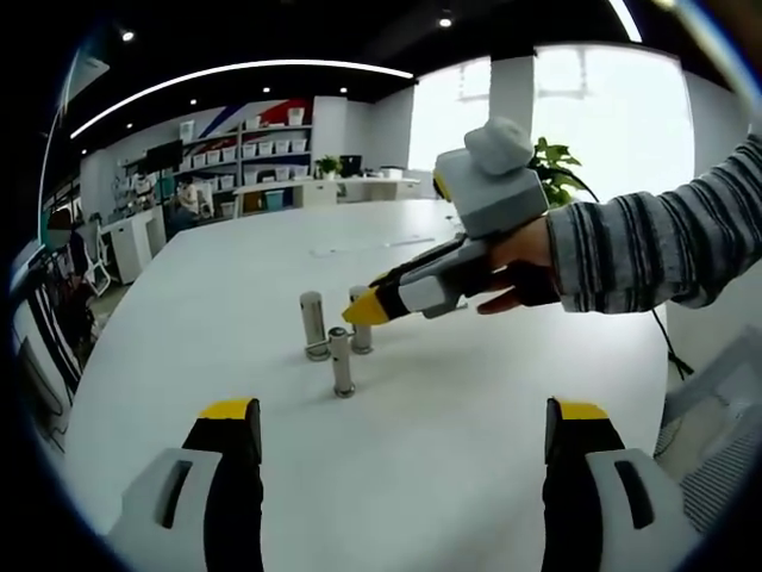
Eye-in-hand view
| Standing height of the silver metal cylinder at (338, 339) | 6 cm |
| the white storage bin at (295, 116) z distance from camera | 377 cm |
